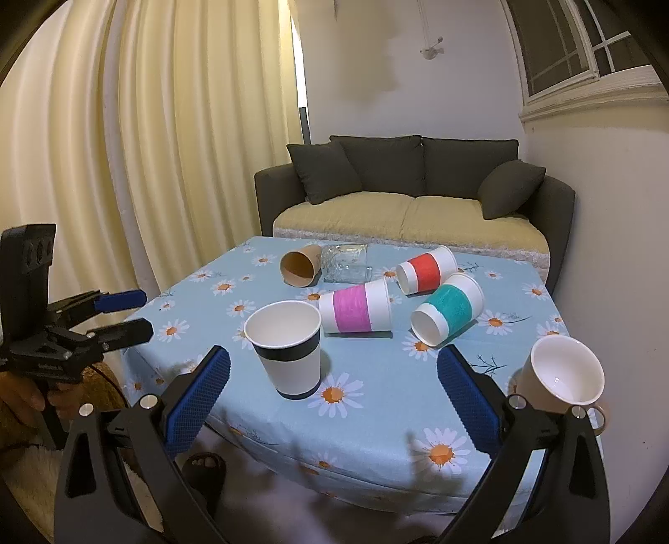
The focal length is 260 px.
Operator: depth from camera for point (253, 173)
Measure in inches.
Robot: Roughly 50.7 in.
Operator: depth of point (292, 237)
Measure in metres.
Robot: That's 1.072 m.
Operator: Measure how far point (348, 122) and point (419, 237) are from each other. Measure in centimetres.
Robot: Roughly 102.7 cm in a straight line.
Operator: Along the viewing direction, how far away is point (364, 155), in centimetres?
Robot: I'd say 127.2 cm.
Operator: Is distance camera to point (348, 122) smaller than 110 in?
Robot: yep
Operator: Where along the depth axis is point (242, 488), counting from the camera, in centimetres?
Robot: 45.2 cm from the camera.
